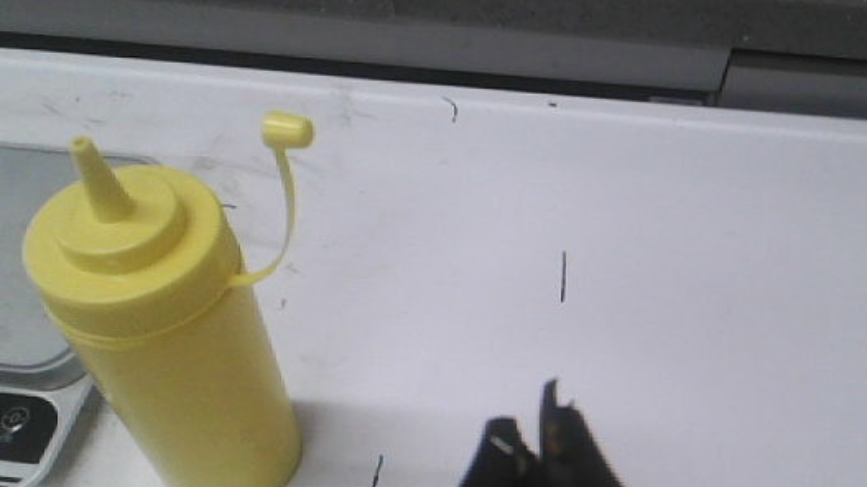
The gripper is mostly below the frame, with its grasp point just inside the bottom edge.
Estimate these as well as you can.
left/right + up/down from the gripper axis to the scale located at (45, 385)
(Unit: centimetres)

left: 21.9 cm and down: 11.4 cm

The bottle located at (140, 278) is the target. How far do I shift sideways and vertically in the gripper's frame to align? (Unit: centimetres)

left: 11.6 cm and down: 2.0 cm

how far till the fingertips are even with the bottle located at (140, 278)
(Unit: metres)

0.128 m

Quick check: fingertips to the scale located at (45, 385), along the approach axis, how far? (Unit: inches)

9.1 in

